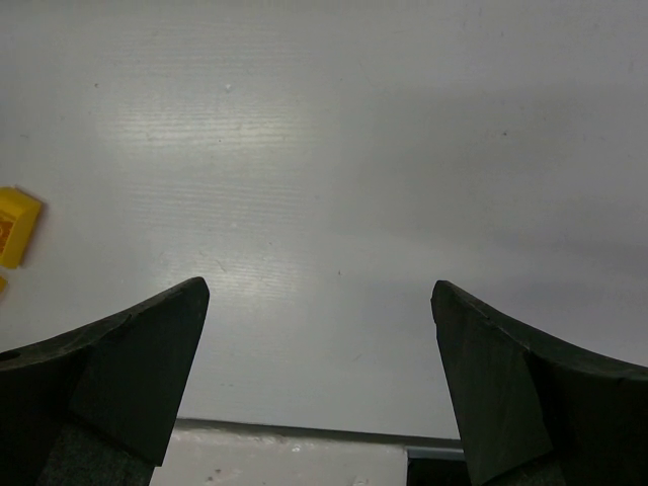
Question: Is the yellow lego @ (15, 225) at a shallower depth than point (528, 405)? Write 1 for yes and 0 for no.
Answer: 0

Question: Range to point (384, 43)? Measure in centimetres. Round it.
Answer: 29 centimetres, roughly.

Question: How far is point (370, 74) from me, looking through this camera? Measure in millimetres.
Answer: It's 297 millimetres away.

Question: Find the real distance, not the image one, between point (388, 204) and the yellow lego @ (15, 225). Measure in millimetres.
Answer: Around 297 millimetres, point to point.

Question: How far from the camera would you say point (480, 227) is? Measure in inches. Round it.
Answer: Maybe 12 inches.

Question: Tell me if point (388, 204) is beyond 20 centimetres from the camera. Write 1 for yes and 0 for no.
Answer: 1

